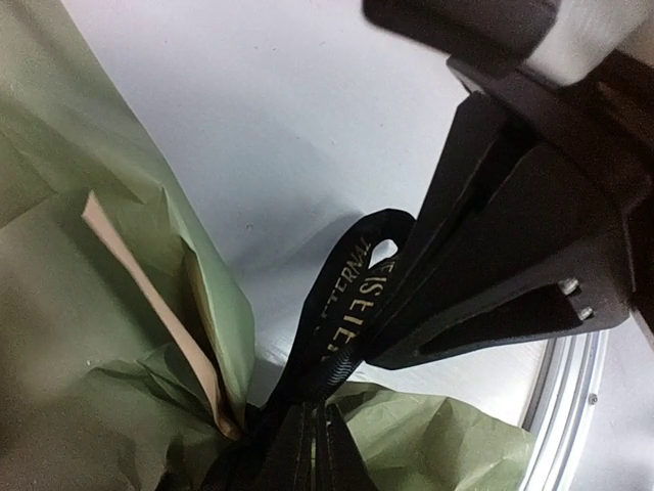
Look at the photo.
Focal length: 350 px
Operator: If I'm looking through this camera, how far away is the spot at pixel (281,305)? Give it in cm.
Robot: 17.1
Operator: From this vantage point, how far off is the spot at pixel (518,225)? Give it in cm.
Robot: 6.0
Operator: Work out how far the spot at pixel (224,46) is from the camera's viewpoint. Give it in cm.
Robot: 19.9
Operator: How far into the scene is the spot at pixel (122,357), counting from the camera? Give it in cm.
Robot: 10.9
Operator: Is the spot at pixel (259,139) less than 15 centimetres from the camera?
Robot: no
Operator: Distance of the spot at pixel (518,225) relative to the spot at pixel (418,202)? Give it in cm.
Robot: 16.7
